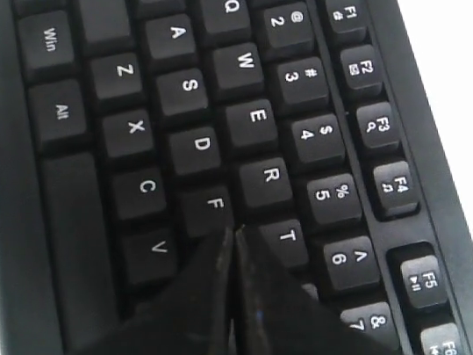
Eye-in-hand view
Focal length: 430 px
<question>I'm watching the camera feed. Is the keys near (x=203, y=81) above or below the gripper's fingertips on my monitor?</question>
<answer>In the image, the keys near (x=203, y=81) is above the gripper's fingertips.</answer>
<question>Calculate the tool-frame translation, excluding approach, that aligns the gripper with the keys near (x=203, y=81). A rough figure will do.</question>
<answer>It's 1 centimetre to the left and 5 centimetres up in the gripper's frame.</answer>
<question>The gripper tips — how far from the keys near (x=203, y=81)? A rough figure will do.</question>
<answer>I'd put it at 6 centimetres.</answer>
